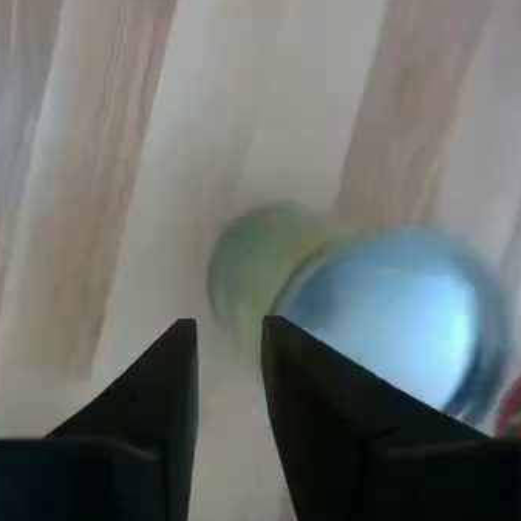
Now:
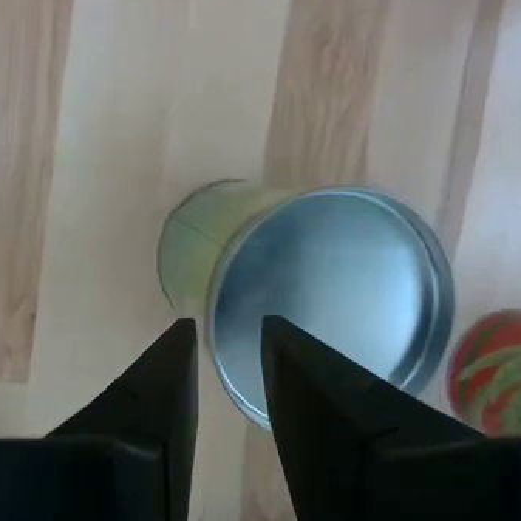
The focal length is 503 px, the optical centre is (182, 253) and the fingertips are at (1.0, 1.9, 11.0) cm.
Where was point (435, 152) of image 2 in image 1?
[507, 195]
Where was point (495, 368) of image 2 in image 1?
out of view
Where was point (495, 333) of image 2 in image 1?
out of view
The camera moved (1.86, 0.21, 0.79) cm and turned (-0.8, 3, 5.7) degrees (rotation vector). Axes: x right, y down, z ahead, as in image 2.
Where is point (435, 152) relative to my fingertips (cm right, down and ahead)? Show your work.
Same point in image 1: (507, 195)
Lens distortion: small, but the parallax is too slight for a reliable depth
Depth ≈ 23.4 cm
Right of the camera = (x - centre x) · depth / focal length = (435 - 182) · 23.4 / 503 = 11.8 cm
Down from the camera = (y - centre y) · depth / focal length = (152 - 253) · 23.4 / 503 = -4.7 cm
From the fingertips = (right, down, depth) - fingertips = (11.8, -4.7, 23.4) - (1.0, 1.9, 11.0) = (10.8, -6.6, 12.4) cm
Between the fingers? no
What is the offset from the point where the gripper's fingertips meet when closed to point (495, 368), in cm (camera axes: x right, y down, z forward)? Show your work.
Same point in image 1: out of view, so can't triangulate
Depth ≈ 22.6 cm
Right of the camera = (x - centre x) · depth / focal length = (495 - 182) · 22.6 / 503 = 14.1 cm
Down from the camera = (y - centre y) · depth / focal length = (368 - 253) · 22.6 / 503 = 5.2 cm
From the fingertips = (right, down, depth) - fingertips = (14.1, 5.2, 22.6) - (1.0, 1.9, 11.0) = (13.1, 3.3, 11.6) cm
Between the fingers? no
